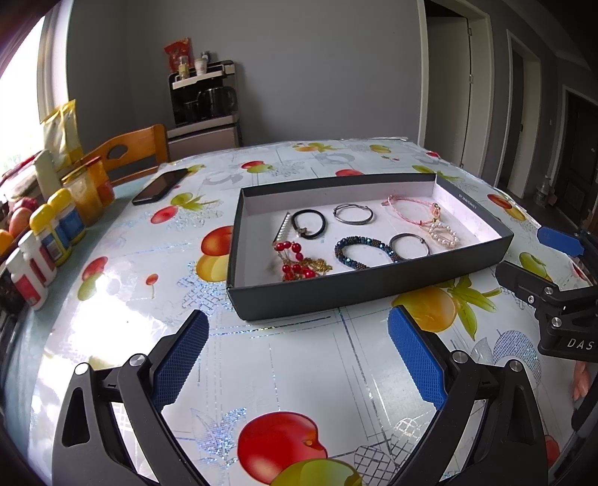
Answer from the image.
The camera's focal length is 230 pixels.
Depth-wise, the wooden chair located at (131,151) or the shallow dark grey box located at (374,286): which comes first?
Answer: It's the shallow dark grey box.
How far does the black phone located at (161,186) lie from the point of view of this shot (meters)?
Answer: Estimated at 0.421 m.
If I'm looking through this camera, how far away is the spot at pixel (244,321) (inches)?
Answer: About 6.9 in.
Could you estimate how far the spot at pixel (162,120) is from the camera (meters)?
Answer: Roughly 1.091 m.
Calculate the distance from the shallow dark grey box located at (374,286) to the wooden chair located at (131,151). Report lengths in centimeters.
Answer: roughly 82.1 cm
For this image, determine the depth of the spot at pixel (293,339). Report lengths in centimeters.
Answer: It's 16.2 cm away.
